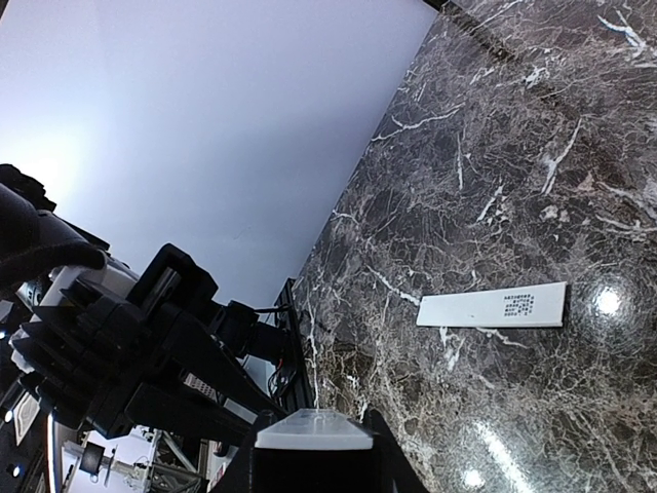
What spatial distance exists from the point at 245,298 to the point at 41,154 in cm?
59.4

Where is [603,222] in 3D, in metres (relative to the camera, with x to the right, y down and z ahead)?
(0.180, -0.016, 0.172)

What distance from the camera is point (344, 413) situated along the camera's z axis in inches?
14.13

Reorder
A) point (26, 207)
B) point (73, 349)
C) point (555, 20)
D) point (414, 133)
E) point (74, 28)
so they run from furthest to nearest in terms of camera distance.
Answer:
point (74, 28) → point (414, 133) → point (555, 20) → point (26, 207) → point (73, 349)

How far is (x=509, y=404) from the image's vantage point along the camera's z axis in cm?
18.8

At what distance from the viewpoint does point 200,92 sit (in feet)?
2.066

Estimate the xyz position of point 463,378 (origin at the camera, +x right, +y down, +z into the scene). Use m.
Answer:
(0.108, 0.098, 0.236)

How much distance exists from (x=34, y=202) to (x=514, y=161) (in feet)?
1.227

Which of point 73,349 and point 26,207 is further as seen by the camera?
point 26,207

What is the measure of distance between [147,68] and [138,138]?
147 mm

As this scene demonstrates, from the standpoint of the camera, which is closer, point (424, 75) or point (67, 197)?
point (424, 75)

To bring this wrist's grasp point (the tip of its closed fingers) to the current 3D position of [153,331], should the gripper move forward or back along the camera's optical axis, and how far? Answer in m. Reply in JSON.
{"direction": "forward", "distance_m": 0.044}

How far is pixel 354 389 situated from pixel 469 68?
432mm

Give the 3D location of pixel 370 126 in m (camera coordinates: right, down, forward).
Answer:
(0.107, -0.251, 0.700)

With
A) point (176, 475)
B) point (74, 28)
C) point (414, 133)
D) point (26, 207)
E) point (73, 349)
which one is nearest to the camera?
point (73, 349)

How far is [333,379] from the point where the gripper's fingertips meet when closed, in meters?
0.341

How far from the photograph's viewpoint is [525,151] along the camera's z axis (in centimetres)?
26.3

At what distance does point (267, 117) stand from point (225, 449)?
2.317 feet

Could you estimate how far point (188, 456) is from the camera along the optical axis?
3071 mm

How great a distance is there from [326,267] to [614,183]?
474 millimetres

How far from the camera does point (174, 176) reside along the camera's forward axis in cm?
67.7

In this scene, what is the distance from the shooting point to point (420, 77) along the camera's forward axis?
0.552 m

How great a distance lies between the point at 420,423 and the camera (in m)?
0.253

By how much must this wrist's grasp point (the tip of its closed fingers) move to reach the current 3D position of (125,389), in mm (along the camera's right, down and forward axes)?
(-81, 8, 30)

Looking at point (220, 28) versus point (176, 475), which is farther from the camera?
point (176, 475)

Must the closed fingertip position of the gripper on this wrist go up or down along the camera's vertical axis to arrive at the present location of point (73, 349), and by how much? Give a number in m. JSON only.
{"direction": "up", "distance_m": 0.029}

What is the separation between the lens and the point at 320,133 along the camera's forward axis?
0.691 m
